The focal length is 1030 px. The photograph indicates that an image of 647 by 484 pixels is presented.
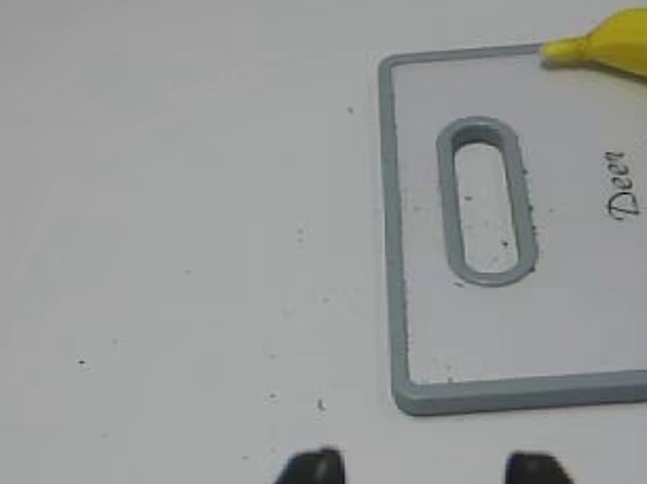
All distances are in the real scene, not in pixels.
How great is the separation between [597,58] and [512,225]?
115 mm

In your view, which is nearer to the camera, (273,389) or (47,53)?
(273,389)

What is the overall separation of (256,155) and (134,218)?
69mm

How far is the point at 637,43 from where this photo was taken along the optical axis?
50.1 centimetres

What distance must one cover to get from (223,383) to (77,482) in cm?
6.7

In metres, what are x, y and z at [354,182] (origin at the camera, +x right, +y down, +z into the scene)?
(0.015, -0.029, 0.502)

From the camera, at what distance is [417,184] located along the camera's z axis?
48.9cm

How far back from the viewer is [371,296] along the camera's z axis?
45.2 centimetres

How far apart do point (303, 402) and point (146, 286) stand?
0.325ft

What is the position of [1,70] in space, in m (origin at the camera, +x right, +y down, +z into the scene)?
(-0.178, -0.095, 0.596)

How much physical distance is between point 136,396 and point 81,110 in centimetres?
19.4

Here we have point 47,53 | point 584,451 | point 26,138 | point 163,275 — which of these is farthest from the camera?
point 47,53

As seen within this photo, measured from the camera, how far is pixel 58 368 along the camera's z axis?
44.6cm

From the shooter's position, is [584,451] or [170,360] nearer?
[584,451]

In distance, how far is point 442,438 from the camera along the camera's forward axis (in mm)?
399

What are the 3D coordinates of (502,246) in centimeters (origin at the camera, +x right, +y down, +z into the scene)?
(8.0, 0.2, 45.8)

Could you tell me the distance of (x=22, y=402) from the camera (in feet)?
1.430

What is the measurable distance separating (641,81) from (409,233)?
0.153 m

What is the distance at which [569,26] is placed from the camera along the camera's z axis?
0.565 meters

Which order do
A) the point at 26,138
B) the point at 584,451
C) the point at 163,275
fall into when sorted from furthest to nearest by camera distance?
the point at 26,138
the point at 163,275
the point at 584,451

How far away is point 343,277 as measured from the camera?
0.461 meters

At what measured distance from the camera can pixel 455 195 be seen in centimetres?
48.3
